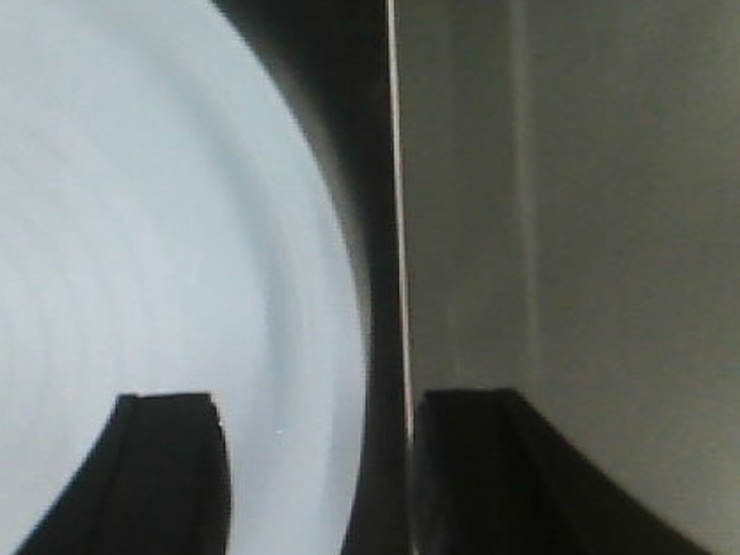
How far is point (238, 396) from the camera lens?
7.13 inches

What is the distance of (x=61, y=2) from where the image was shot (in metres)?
0.172

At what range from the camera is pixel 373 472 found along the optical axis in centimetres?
18.8

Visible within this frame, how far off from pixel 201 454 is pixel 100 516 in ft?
0.043

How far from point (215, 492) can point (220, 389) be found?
84mm

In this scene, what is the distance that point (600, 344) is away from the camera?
0.958 meters

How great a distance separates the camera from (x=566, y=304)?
3.117 feet

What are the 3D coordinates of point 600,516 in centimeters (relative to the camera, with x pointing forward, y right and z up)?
(8.5, 2.1, -2.2)

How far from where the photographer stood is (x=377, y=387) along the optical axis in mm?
184

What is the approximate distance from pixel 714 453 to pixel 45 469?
35.87 inches

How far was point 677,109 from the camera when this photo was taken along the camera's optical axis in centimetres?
92.2

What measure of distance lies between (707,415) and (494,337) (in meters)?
0.234

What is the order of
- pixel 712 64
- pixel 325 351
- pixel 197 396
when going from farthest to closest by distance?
pixel 712 64 → pixel 325 351 → pixel 197 396

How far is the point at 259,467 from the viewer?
179 mm

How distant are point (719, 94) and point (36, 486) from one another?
2.886 ft

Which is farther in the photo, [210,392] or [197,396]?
[210,392]

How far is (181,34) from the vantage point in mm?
170

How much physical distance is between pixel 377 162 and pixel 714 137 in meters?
0.835

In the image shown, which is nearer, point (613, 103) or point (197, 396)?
point (197, 396)

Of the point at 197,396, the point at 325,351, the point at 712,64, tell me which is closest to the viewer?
the point at 197,396

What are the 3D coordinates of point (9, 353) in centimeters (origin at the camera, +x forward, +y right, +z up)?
(18.3, -7.6, -1.6)

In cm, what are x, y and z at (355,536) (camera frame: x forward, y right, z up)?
(19.0, -0.3, -5.4)

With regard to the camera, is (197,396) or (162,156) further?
(162,156)
